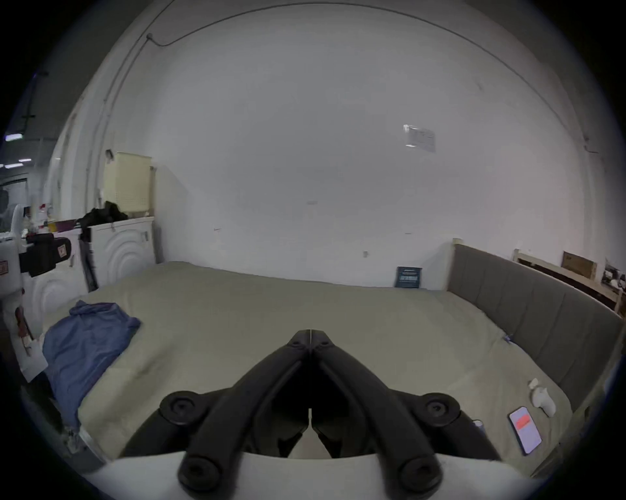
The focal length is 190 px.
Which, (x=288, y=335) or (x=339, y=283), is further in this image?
(x=339, y=283)

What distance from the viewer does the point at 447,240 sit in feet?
3.456

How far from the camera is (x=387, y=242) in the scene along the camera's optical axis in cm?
109.9

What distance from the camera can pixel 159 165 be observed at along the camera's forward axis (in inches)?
44.05

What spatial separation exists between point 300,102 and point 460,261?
4.683ft

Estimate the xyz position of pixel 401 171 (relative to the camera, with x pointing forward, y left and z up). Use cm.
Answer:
(100.4, -55.2, 49.3)

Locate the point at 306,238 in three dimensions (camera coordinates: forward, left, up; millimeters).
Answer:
(1138, 38, 71)

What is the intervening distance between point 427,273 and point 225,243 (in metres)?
1.408

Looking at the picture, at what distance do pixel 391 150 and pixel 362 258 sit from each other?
71.4 centimetres

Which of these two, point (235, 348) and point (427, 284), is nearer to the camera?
point (235, 348)

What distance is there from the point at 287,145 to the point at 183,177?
850 mm

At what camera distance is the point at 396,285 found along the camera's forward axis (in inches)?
44.70

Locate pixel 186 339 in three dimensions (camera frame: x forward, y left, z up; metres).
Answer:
(0.456, 0.406, -0.284)

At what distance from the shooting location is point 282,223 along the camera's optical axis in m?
1.133

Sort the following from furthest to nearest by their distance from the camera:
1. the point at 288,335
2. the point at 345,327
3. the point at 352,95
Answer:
the point at 352,95
the point at 345,327
the point at 288,335

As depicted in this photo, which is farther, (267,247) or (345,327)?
(267,247)

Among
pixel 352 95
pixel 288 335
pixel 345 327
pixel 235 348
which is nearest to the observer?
pixel 235 348

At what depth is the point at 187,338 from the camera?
0.463 metres

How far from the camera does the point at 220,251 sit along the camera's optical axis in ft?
3.969

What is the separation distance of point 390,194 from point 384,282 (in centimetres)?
56.5

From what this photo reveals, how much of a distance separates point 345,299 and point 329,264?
0.311 m

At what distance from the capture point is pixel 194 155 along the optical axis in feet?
3.550

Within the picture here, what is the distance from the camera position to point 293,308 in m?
0.766
